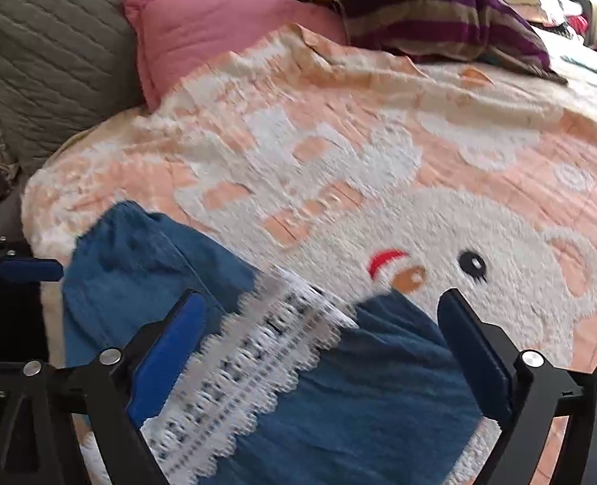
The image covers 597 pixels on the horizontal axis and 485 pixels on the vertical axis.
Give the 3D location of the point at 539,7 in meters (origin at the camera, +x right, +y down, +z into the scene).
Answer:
(1.215, -1.161, 0.851)

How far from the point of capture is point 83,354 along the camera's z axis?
19.3cm

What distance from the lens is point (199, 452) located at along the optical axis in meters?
0.150

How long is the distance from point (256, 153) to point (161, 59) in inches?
13.44

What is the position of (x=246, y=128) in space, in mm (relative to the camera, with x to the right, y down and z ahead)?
(-81, -171, 444)

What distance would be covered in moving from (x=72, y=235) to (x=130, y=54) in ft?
1.529

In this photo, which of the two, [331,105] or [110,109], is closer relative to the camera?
[331,105]

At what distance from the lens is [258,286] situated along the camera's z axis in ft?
0.680

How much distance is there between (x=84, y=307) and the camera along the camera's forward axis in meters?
0.208

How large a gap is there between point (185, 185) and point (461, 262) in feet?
1.069

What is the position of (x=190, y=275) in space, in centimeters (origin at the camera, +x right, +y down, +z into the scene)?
(-9.2, 2.9, 25.4)

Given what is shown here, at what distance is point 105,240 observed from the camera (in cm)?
24.4

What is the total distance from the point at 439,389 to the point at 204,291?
190mm

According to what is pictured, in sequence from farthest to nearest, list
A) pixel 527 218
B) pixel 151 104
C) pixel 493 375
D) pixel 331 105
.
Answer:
pixel 151 104 > pixel 331 105 > pixel 527 218 > pixel 493 375

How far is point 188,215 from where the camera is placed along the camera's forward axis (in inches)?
13.12

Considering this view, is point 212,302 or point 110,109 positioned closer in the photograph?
point 212,302

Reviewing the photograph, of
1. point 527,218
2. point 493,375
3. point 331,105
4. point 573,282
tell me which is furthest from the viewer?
point 331,105

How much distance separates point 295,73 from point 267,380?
53.3 cm

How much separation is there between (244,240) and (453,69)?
0.506 metres

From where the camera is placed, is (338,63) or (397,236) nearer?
(397,236)

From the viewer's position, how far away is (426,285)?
236 millimetres

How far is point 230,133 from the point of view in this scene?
43.7 cm

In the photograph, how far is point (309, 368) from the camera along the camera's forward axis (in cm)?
18.5
